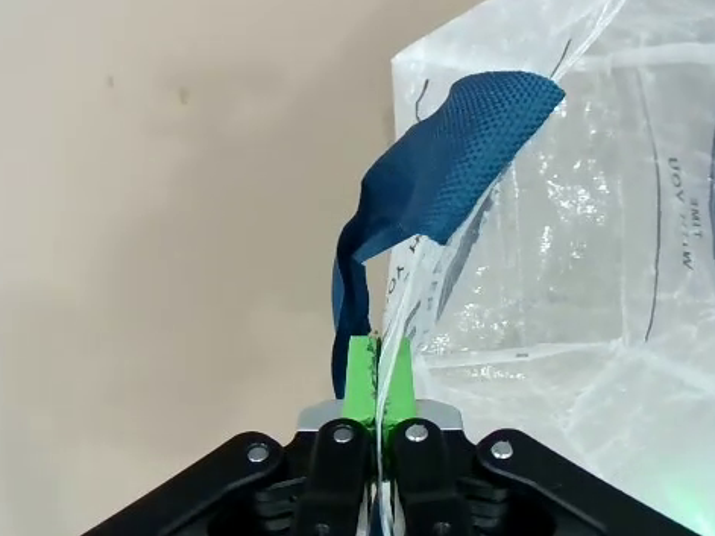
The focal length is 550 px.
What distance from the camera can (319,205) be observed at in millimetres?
396

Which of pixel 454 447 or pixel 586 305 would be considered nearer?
pixel 454 447

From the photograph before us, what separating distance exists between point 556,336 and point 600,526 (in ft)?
1.042

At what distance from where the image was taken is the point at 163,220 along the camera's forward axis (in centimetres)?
38.2

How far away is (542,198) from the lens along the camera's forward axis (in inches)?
14.04

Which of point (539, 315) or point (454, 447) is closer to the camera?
point (454, 447)

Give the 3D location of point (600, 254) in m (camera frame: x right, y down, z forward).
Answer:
(0.170, -0.009, 0.360)

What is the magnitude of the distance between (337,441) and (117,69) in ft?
1.161

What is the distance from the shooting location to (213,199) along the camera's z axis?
384 mm

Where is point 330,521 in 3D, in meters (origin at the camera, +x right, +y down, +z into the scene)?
(-0.005, 0.041, 0.083)

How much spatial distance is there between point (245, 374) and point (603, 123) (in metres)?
0.313

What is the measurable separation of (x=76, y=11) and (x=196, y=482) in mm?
385

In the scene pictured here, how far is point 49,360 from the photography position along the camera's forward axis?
1.262 ft

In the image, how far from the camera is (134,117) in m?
0.366

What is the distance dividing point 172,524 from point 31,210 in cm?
36.3

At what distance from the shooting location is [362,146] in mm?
392

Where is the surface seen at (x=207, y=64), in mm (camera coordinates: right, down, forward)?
(-109, -145, 367)

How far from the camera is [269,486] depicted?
10.0cm

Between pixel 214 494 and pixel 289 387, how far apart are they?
32.8 centimetres

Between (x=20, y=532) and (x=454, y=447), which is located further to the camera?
(x=20, y=532)

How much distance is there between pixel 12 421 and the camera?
1.271ft
